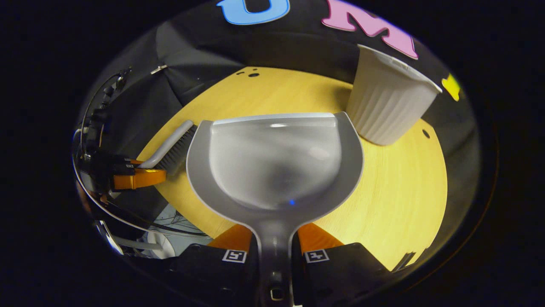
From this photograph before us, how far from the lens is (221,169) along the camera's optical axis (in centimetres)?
16.3

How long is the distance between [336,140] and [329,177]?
55 mm

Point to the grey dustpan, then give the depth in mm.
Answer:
[274,162], 162 mm

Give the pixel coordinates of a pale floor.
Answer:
(170, 217)

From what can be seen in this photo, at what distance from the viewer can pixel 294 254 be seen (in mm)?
71

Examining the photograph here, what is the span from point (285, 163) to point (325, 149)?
0.053 metres

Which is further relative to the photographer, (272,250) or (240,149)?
(240,149)

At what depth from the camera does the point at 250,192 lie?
0.151m

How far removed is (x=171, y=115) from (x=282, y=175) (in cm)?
68.4

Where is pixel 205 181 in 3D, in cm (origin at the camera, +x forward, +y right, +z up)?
(14.2, -7.9, -3.2)

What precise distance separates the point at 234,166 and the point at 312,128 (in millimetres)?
113

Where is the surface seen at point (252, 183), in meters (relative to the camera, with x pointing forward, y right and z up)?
(0.156, -0.025, -0.035)

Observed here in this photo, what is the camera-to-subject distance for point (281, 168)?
159 millimetres

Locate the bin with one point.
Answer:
[389, 106]

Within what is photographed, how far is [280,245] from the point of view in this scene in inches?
3.51

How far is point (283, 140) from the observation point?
0.169m

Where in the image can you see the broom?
(172, 147)

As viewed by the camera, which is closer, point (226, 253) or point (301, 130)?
point (226, 253)

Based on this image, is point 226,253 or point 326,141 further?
point 326,141

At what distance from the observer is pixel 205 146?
16.8 cm

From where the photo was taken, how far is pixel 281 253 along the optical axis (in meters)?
0.082
